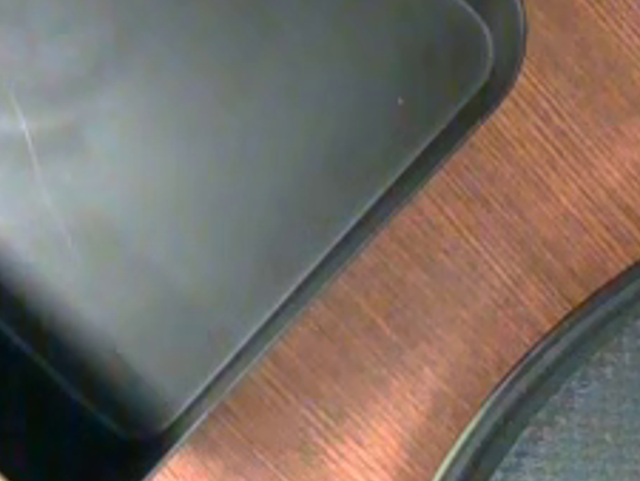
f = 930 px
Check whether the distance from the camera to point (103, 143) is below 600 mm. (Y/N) Y
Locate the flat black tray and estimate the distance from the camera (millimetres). (58, 75), 293 mm
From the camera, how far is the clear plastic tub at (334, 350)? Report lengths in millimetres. Not visible
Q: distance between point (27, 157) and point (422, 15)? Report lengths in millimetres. 126 mm
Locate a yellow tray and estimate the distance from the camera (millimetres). No yellow tray visible
